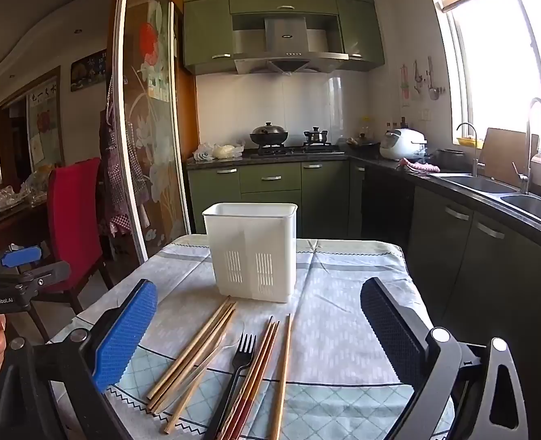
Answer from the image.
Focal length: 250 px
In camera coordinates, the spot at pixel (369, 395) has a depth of 9 in.
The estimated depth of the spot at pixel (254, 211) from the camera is 16 in.
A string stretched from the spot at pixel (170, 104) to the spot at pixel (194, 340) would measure 65 in.
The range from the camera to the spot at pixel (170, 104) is 60 in.
